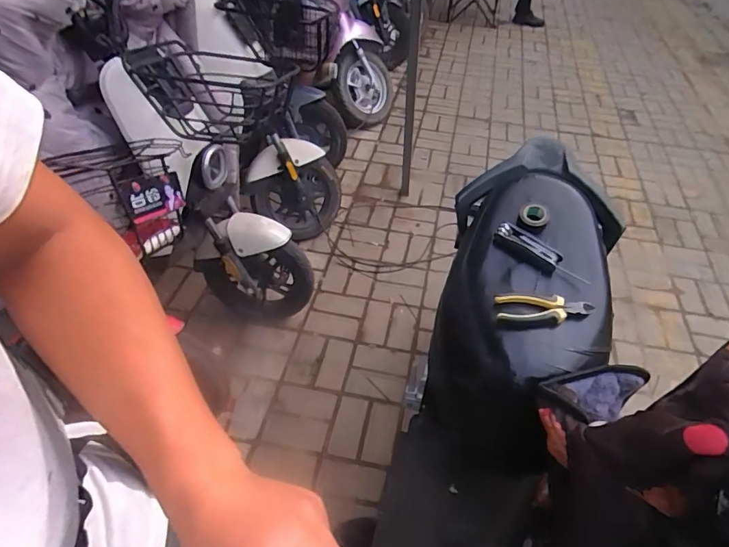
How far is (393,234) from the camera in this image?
1912 mm

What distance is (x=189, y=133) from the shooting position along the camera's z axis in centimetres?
114.2

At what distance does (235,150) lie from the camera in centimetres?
142.7

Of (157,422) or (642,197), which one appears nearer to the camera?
(157,422)

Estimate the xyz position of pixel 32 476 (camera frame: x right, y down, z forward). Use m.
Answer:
(-0.197, 0.122, 0.284)

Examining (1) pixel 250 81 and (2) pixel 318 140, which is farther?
(2) pixel 318 140

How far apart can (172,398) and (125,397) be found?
27mm

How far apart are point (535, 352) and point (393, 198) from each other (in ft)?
4.883

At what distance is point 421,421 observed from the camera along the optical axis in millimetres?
975

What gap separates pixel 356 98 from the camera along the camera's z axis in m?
2.449

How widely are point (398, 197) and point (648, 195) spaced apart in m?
1.240

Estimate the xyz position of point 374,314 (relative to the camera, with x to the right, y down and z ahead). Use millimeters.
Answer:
(45, 151, 1627)

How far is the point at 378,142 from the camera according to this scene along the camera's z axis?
2416 mm

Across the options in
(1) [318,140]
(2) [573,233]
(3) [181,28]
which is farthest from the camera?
(1) [318,140]

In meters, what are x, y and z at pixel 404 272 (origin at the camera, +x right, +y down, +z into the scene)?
(0.168, -0.005, 1.752)

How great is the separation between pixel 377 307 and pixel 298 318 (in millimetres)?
287

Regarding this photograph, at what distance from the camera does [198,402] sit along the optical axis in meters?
0.328

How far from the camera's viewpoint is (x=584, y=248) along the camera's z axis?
733 millimetres

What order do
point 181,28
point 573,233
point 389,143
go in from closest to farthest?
1. point 573,233
2. point 181,28
3. point 389,143

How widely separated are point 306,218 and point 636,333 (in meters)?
1.345

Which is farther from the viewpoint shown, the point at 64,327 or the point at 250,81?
the point at 250,81

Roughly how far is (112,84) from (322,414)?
3.359ft

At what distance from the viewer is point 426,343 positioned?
152.3 cm
